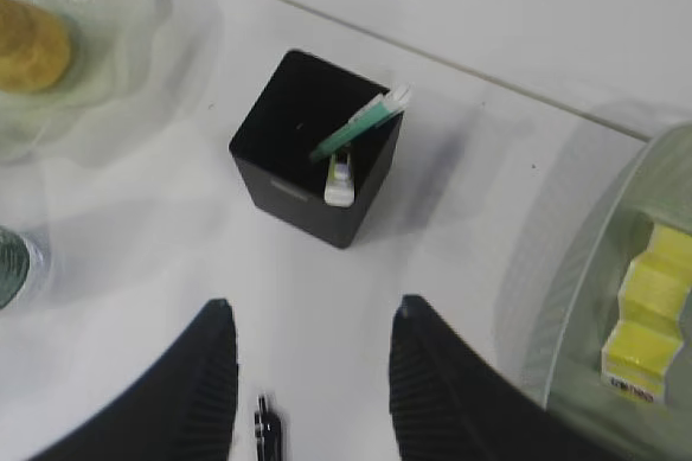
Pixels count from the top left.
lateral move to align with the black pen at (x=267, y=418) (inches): left by 0.9
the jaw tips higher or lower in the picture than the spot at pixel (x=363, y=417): higher
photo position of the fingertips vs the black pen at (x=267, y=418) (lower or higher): higher
